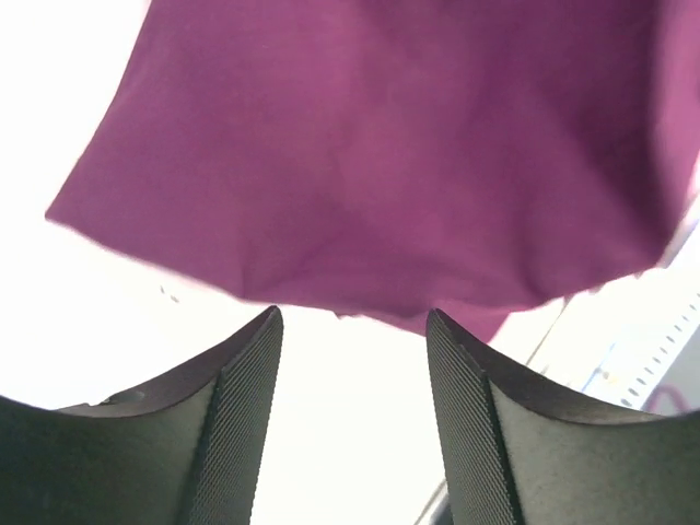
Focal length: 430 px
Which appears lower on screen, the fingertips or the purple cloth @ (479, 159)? the fingertips
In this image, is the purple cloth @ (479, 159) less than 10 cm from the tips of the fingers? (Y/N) N
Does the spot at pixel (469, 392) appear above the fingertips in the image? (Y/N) N
